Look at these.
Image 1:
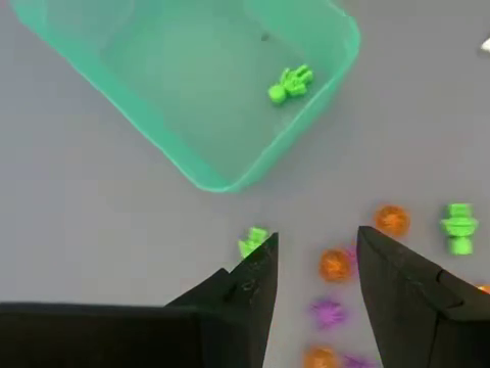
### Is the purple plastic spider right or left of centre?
right

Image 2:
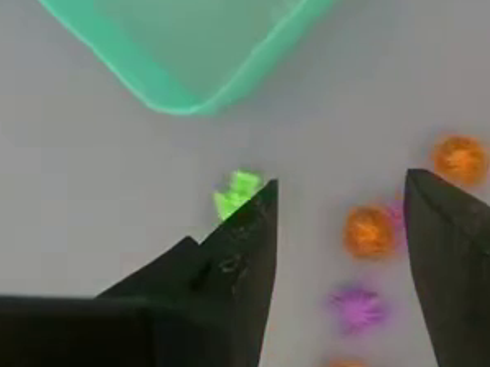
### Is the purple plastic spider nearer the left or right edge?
right

